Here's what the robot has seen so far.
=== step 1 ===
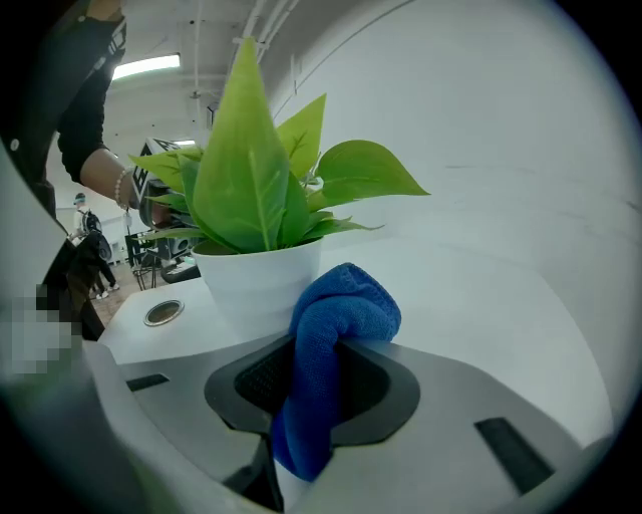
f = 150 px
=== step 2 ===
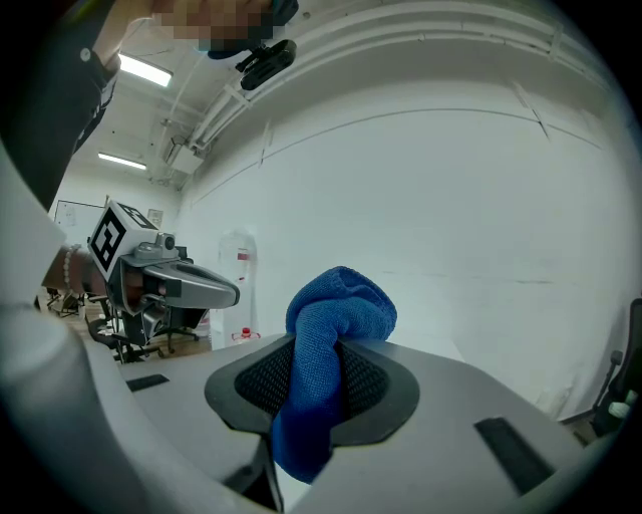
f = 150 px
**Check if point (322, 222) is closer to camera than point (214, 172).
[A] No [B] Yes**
[B]

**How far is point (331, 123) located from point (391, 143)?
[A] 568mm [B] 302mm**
[A]

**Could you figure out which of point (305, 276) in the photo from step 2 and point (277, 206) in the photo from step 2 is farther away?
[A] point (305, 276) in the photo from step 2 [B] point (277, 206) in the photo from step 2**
[B]

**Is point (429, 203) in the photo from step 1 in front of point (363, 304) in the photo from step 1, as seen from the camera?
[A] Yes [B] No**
[B]

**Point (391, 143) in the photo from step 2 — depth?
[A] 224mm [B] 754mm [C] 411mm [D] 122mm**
[B]

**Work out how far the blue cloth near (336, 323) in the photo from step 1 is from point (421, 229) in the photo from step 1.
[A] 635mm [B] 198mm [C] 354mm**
[A]

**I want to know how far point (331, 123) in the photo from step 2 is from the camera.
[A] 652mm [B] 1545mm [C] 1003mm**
[C]

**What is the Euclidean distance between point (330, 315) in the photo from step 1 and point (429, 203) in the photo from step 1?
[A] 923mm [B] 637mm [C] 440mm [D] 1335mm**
[B]

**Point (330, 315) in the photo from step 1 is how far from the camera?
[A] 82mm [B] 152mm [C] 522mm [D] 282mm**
[A]

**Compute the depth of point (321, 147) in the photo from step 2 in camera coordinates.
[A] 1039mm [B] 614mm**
[A]

